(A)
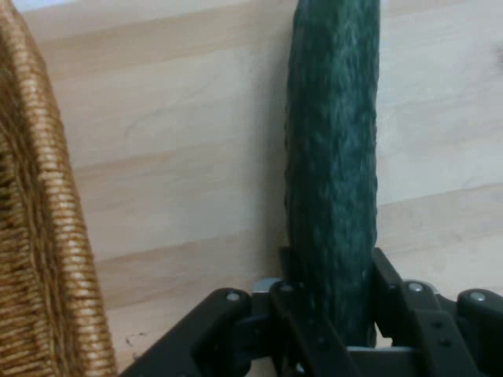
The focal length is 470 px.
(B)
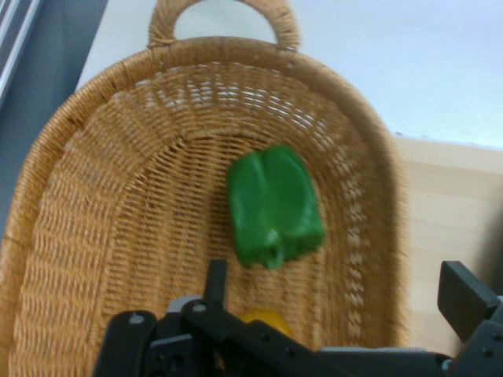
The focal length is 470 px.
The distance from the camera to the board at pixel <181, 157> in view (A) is 0.241 m.
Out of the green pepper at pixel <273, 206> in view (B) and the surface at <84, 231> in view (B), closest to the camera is the green pepper at pixel <273, 206> in view (B).
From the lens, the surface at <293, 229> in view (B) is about 0.310 m away.
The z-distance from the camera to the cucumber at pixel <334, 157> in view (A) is 0.162 m.
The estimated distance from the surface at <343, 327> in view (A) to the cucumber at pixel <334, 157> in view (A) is 0.056 m.
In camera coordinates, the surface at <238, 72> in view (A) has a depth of 0.248 m.
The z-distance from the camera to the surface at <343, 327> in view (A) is 0.151 m.
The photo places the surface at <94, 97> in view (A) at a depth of 0.246 m.
